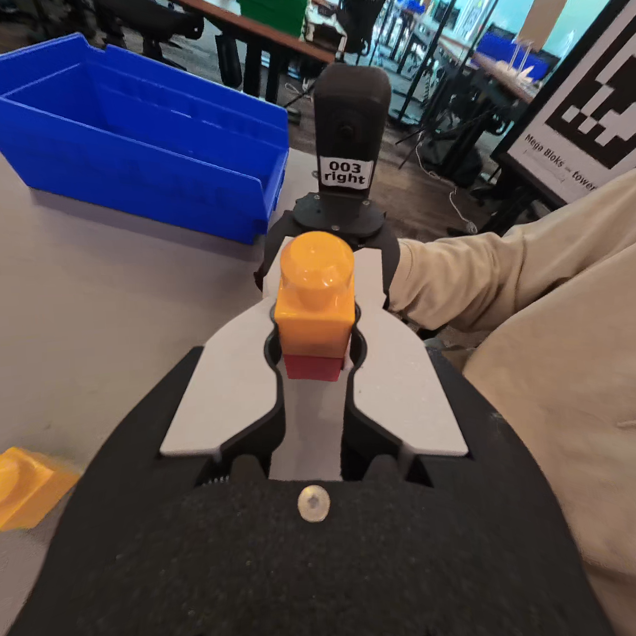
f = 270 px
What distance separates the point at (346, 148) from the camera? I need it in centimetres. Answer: ~18.3 centimetres
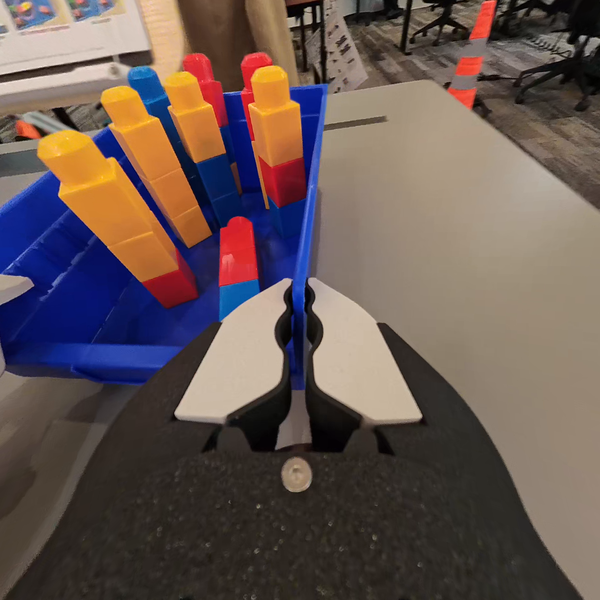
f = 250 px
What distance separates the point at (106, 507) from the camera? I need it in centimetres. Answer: ~4.8 centimetres
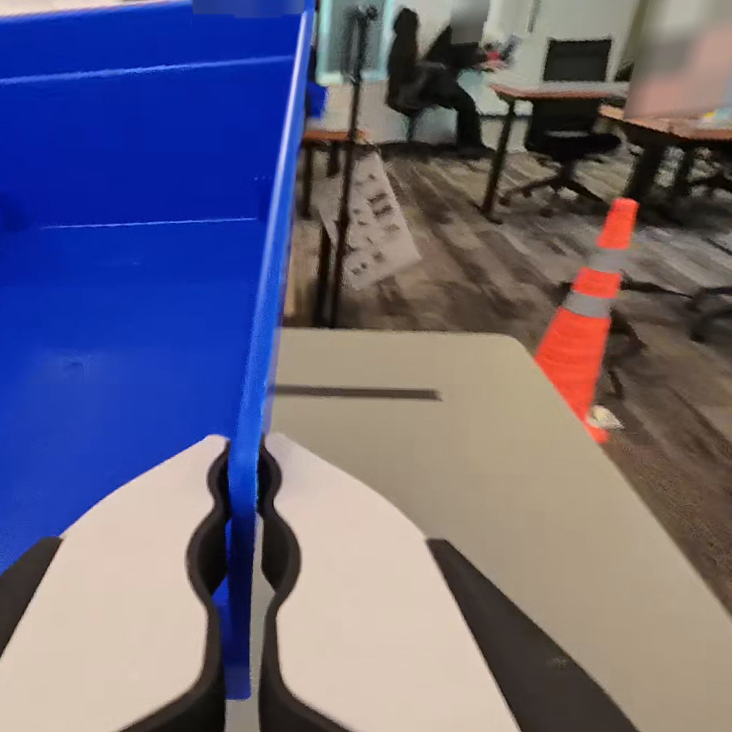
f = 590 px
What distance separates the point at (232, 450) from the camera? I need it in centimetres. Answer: ~11.2 centimetres
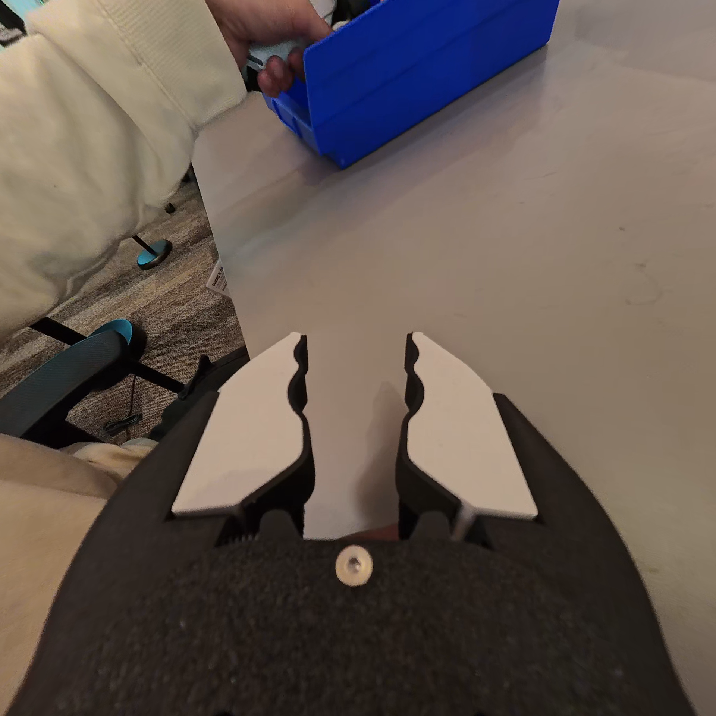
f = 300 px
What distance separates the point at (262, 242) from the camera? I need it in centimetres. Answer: ~31.0 centimetres
